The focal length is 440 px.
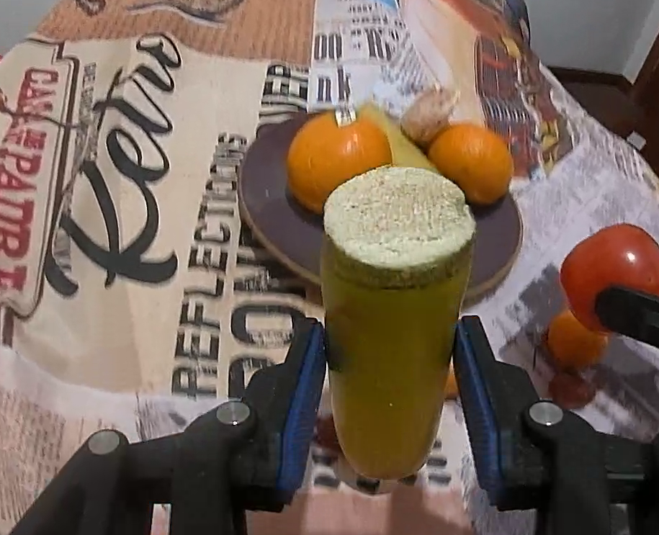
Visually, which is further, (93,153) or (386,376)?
(93,153)

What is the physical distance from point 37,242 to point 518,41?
593 mm

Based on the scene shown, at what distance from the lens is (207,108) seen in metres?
0.350

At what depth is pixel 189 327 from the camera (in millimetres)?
226

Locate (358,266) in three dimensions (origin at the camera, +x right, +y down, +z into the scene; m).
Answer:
(0.006, 0.000, 0.088)

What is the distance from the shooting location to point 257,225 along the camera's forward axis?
9.92 inches

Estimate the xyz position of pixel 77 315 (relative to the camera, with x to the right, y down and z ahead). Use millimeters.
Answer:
(-144, 30, 222)

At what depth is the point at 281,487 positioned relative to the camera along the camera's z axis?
70 mm

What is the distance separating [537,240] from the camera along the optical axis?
299 millimetres

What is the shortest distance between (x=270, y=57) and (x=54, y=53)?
23.3 centimetres

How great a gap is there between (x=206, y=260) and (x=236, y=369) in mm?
70

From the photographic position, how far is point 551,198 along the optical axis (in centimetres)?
32.3

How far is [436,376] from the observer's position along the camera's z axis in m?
0.111

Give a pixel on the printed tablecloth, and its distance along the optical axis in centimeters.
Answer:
[30, 256], 23.7 centimeters

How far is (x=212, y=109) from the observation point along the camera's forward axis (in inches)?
13.78

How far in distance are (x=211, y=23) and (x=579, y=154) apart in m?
0.411

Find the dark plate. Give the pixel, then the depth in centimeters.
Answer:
[276,213], 27.1 centimeters

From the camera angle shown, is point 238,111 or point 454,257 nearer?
point 454,257

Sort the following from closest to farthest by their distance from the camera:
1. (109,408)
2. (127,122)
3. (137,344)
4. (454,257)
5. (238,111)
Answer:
(454,257)
(109,408)
(137,344)
(127,122)
(238,111)
